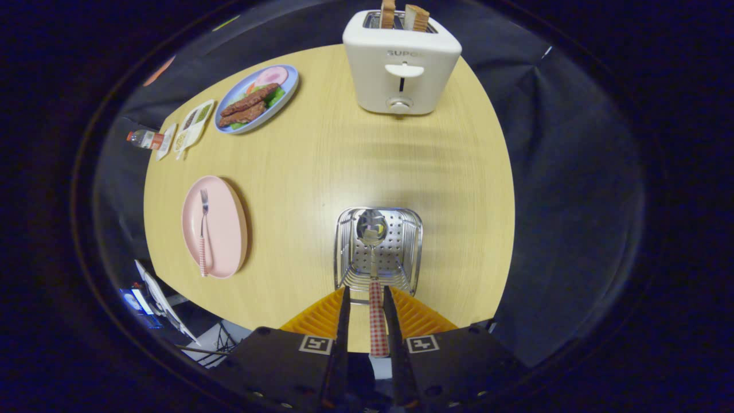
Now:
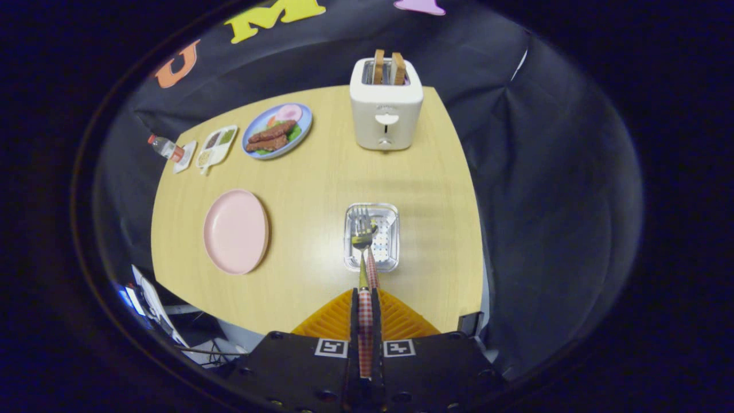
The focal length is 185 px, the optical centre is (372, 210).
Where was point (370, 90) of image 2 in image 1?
[377, 34]
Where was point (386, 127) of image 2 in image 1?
[403, 83]
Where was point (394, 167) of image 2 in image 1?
[410, 136]
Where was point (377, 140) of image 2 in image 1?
[388, 101]
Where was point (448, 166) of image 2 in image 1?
[478, 140]
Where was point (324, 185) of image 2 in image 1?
[314, 162]
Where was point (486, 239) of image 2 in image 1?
hidden
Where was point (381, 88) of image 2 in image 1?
[393, 32]
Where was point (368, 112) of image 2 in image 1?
[374, 60]
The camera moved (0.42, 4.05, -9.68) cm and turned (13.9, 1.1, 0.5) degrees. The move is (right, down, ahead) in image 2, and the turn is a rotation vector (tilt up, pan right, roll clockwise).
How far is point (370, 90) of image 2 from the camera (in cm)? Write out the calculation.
Same point in image 1: (377, 34)
Lens distortion: too large to triangulate
Estimated depth: about 23.1 cm
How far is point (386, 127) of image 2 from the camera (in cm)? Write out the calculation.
Same point in image 1: (403, 83)
Lens distortion: too large to triangulate
Estimated depth: about 30.1 cm
